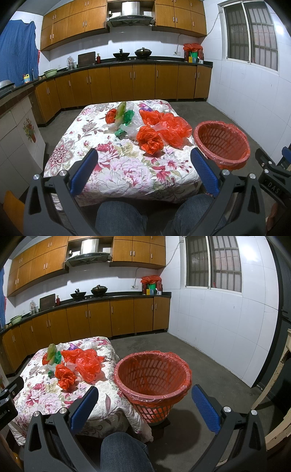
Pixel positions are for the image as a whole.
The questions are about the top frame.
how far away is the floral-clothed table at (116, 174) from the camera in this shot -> 26.8 cm
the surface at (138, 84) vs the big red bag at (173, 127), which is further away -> the surface at (138, 84)
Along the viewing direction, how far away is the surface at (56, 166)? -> 25.8 cm
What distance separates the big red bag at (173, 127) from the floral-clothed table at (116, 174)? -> 23.5 cm
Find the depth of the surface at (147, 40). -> 191.4 cm
